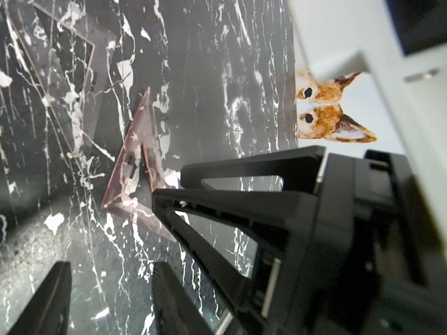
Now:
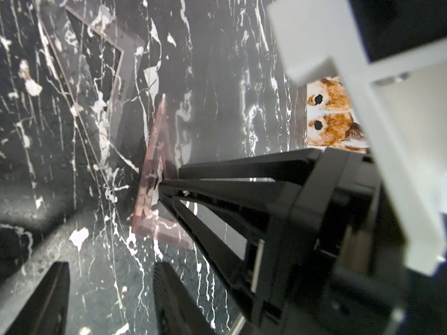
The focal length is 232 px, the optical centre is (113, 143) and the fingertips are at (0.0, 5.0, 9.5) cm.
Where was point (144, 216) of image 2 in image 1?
[121, 203]
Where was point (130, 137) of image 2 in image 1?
[105, 127]
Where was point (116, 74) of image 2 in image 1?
[88, 67]
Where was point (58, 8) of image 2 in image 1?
[26, 5]
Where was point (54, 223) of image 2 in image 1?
[28, 208]
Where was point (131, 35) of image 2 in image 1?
[102, 30]
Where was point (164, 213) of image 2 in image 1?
[143, 202]
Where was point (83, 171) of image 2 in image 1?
[57, 158]
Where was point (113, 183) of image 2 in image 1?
[88, 171]
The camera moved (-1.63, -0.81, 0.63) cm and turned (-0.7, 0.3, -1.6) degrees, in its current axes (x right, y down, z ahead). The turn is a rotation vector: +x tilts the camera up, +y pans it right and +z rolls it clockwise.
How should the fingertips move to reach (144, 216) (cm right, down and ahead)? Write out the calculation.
In image 1: (121, 203)
Lens distortion: small
Without the rotation = (121, 203) rotated by (0.7, -0.3, 1.6) degrees = (118, 200)
Parallax in x = 118 - 144 = -26 px
Pixels from centre = 118 - 113 = 5 px
Depth = (focal length × move right - pixels from centre × move ahead) / parallax = (232 × (-1.63) - 5 × 0.63) / (-26) = (-378.16 - 3.15) / (-26) = -381.31 / (-26) = 14.7 cm
Right of the camera ≈ 2.0 cm
Down from the camera ≈ 4.3 cm
Offset = (right, down, depth) - fingertips = (2.0, 4.3, 14.7) - (0.0, 5.0, 9.5) = (2.0, -0.7, 5.2) cm
Between the fingers? no
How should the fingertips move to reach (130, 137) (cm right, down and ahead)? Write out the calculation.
In image 1: (105, 127)
Lens distortion: small
Without the rotation = (105, 127) rotated by (0.7, -0.3, 1.6) degrees = (104, 124)
Parallax in x = 104 - 130 = -26 px
Pixels from centre = 104 - 113 = -9 px
Depth = (focal length × move right - pixels from centre × move ahead) / parallax = (232 × (-1.63) - (-9) × 0.63) / (-26) = (-378.16 - (-5.67)) / (-26) = -372.49 / (-26) = 14.3 cm
Right of the camera = (x - centre x) × depth / focal length = (130 - 113) × 14.3 / 232 = 1.0 cm
Down from the camera = (y - centre y) × depth / focal length = (137 - 143) × 14.3 / 232 = -0.4 cm
Offset = (right, down, depth) - fingertips = (1.0, -0.4, 14.3) - (0.0, 5.0, 9.5) = (1.0, -5.4, 4.8) cm
Between the fingers? no
